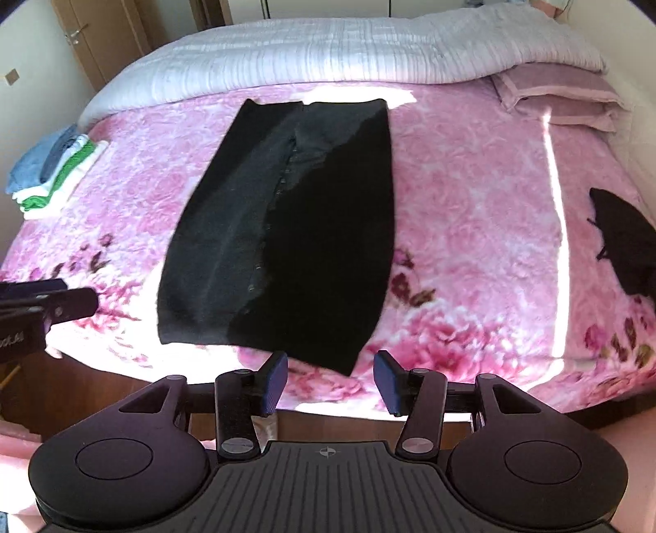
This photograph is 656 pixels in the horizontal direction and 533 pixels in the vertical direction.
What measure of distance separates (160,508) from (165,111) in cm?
113.0

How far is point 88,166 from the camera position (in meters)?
0.686

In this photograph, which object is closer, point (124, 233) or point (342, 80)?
point (124, 233)

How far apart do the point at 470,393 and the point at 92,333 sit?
2.082 feet

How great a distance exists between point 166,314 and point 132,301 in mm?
98

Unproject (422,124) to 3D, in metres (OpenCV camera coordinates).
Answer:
(0.233, -0.395, 0.654)

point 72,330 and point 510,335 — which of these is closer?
point 510,335

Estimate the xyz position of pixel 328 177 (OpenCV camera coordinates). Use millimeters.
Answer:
(1, -206, 562)

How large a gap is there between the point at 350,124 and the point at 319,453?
728 mm

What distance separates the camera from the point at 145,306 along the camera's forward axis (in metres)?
0.465

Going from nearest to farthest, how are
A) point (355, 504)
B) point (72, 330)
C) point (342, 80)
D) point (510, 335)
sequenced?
point (355, 504) < point (510, 335) < point (72, 330) < point (342, 80)

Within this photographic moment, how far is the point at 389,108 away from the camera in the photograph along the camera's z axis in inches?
27.34

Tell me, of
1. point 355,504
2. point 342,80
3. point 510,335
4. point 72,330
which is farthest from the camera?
point 342,80

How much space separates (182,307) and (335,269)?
25.0 cm

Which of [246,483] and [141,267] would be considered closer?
[246,483]

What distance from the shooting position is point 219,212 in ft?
1.778

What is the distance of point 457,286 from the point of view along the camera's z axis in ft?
1.438

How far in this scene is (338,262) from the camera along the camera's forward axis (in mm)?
467

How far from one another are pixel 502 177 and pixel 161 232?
0.725 metres

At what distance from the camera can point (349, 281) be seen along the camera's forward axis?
1.474ft

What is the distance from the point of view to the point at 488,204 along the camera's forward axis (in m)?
0.520

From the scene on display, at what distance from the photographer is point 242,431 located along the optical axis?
6.3cm

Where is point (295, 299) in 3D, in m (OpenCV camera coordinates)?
(-0.047, 0.021, 0.441)
